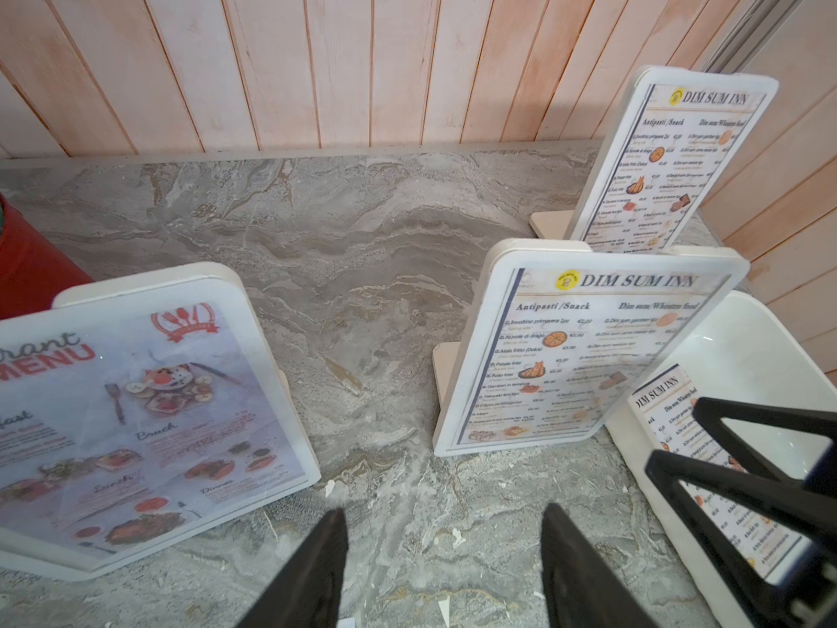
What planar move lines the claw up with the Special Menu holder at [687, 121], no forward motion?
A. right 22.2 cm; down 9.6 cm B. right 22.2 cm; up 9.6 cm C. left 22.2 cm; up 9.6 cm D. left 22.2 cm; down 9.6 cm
B. right 22.2 cm; up 9.6 cm
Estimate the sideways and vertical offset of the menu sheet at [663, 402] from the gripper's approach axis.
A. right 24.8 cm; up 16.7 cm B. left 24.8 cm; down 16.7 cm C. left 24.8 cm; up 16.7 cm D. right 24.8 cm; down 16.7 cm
D. right 24.8 cm; down 16.7 cm
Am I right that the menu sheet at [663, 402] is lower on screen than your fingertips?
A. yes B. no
B. no
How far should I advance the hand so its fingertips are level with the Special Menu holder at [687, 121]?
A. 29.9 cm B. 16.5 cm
A. 29.9 cm
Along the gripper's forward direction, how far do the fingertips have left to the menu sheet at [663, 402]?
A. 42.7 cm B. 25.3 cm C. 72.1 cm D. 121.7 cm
B. 25.3 cm
